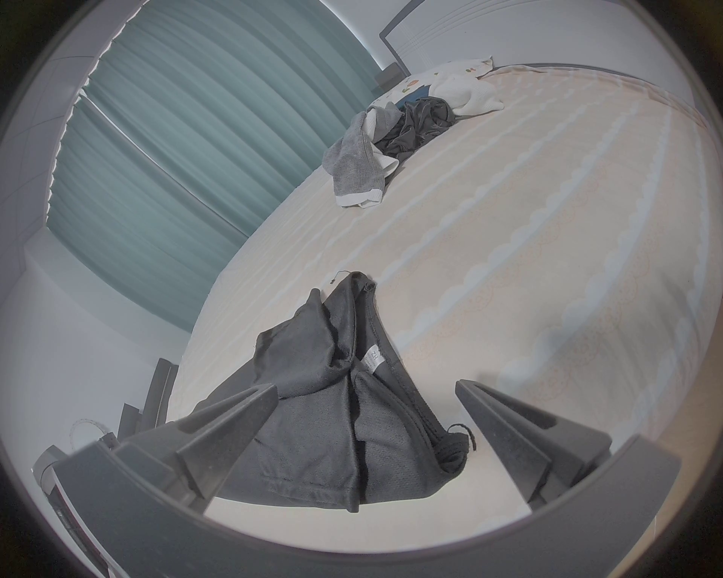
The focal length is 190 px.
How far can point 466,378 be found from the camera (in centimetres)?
11.3

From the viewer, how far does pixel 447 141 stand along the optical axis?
0.991ft

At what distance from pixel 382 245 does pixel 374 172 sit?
172 mm

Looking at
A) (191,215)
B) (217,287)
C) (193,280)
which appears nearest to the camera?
(217,287)

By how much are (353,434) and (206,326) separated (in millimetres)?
922

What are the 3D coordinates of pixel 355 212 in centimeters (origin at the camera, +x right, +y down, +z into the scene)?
(-1.1, -14.2, 35.3)

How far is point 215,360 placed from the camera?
42.9 centimetres

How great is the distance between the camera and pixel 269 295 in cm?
39.5

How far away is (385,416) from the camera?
0.120 meters

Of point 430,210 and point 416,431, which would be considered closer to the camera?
point 416,431

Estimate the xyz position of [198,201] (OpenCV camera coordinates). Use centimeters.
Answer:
(-128.6, -68.7, 118.0)

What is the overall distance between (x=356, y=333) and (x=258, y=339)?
19.3 centimetres

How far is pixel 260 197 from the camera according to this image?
1327 millimetres

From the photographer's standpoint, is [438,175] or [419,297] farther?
[438,175]

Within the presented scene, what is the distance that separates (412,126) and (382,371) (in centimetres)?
44.9

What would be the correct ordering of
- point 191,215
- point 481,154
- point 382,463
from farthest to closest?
1. point 191,215
2. point 481,154
3. point 382,463

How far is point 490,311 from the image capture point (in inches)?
4.96

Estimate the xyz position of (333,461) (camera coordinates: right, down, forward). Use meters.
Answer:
(-0.021, 0.133, 0.118)

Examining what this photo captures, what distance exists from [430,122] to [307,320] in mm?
459

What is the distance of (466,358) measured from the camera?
120 mm

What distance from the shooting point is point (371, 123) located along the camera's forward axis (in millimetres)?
301

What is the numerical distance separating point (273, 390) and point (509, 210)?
0.238 metres

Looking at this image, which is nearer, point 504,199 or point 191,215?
point 504,199
